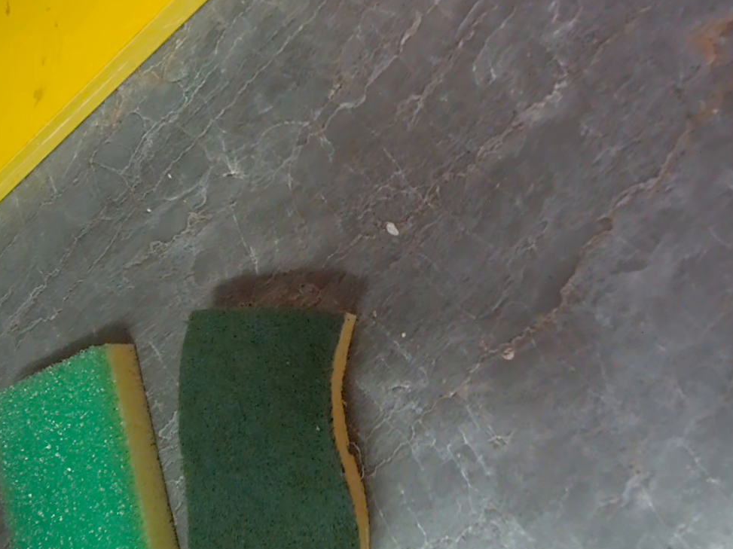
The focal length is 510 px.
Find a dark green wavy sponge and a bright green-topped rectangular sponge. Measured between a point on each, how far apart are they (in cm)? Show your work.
Dark green wavy sponge: pixel (272, 474), depth ~ 18.3 cm
Bright green-topped rectangular sponge: pixel (80, 477), depth ~ 21.4 cm
Gap across the image ~ 8.9 cm
Depth gap = 21.4 - 18.3 = 3.1 cm
Total distance = sqrt(gap across the image**2 + depth gap**2) = sqrt(8.9**2 + 3.1**2) = 9.4 cm
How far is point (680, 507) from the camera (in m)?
0.17
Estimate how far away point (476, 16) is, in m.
0.20
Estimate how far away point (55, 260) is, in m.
0.26
